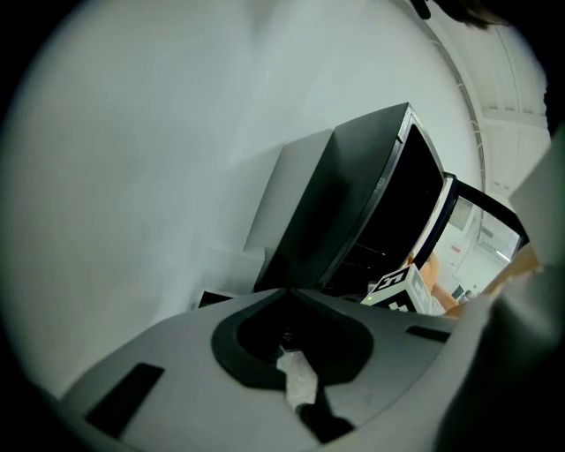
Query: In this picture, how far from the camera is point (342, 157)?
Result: About 389 millimetres.
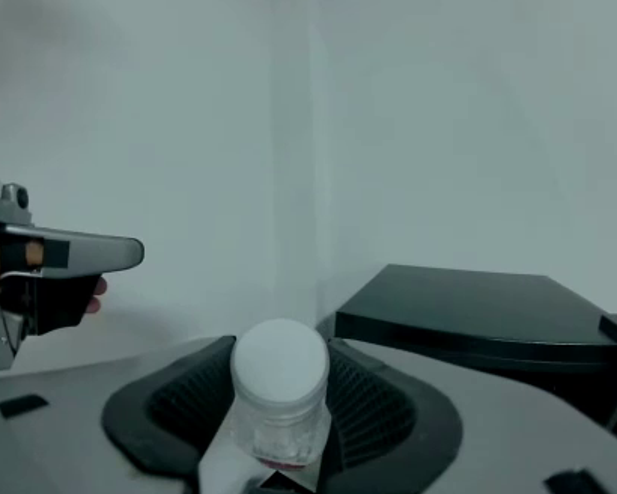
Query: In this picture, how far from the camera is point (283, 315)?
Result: About 684 millimetres.
